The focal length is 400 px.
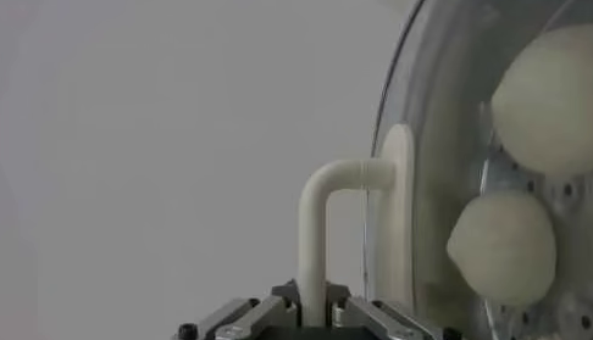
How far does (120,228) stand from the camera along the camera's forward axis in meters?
0.517

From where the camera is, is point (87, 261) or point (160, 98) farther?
point (160, 98)

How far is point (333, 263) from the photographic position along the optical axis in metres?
0.539

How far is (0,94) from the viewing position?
0.539 metres

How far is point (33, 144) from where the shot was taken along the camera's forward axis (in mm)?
530

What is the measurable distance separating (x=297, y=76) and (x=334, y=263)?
0.860ft

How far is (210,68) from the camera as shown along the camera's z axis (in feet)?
1.834

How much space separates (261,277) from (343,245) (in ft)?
0.387

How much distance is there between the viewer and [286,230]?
53.0 centimetres

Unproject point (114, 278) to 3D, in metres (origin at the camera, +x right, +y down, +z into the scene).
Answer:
(-0.234, 0.139, 0.505)

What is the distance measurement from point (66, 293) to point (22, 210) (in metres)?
0.124

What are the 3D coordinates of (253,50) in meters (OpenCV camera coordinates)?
(-0.060, -0.165, 0.564)

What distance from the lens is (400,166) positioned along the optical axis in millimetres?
242

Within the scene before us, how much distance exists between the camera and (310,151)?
1.807 ft

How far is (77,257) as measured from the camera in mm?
508

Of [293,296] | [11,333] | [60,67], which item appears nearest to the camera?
[293,296]

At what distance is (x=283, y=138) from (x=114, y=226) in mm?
252

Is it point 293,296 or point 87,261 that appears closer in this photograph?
point 293,296

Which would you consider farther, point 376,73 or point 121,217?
point 376,73

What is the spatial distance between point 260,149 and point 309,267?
0.361 meters

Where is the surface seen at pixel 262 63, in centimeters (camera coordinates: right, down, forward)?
(-4.6, -14.6, 56.2)

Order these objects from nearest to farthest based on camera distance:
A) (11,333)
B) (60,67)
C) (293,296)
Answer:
(293,296)
(11,333)
(60,67)

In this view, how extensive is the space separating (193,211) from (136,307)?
14.1 centimetres
